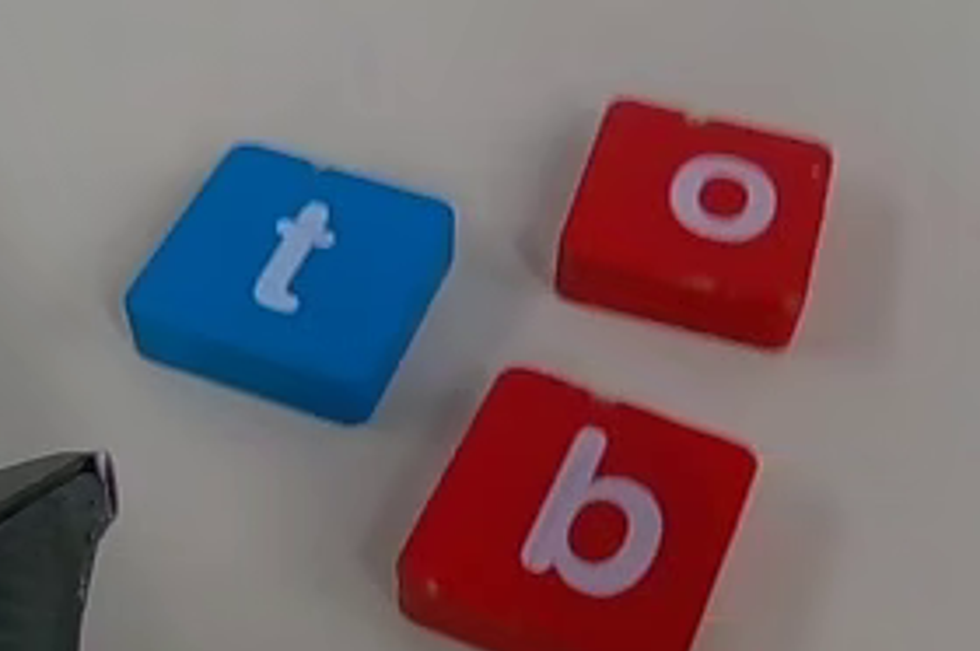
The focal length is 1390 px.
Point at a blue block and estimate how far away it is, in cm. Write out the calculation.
Pixel: (295, 281)
Edges: (164, 236), (417, 320)
Apparent size = √((417 − 164)² + (320 − 236)²) = 267 px
Actual size ≈ 3.2 cm
Depth = focal length × actual size / apparent size = 1390 × 3.2 / 267 = 16.7 cm
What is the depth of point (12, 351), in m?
0.17
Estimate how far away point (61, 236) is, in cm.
17.6
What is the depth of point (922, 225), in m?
0.18
